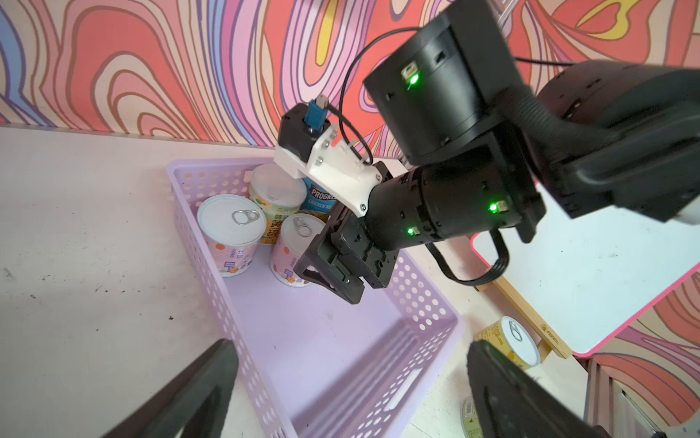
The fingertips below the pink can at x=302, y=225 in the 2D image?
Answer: yes
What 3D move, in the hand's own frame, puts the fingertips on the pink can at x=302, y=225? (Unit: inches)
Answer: 2.6 inches left, 3.0 inches down and 9.1 inches forward
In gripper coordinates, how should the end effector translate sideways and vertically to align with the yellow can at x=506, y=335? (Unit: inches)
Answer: 9.8 inches right and 9.8 inches down
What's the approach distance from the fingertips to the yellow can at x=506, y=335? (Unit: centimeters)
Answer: 20.5 centimeters
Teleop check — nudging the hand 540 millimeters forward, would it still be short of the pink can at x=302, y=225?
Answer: no
